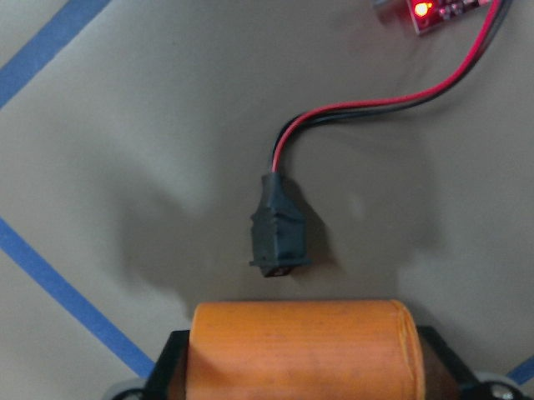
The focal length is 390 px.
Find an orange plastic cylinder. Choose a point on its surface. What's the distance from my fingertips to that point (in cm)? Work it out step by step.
Where the fingertips would meet: pixel (299, 340), depth ≈ 16.0 cm
Orange plastic cylinder: pixel (269, 350), depth ≈ 13.2 cm
Forward = object depth - fingertip depth = 13.2 - 16.0 = -2.8 cm
Right of the fingertips ≈ -1.2 cm
Down from the fingertips ≈ -0.7 cm
Straight-line distance = √(forward² + right² + down²) = √((-2.8)² + (-1.2)² + (-0.7)²) = 3.1 cm
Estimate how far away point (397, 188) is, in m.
0.16
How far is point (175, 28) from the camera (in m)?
0.14
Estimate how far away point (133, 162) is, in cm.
15.4
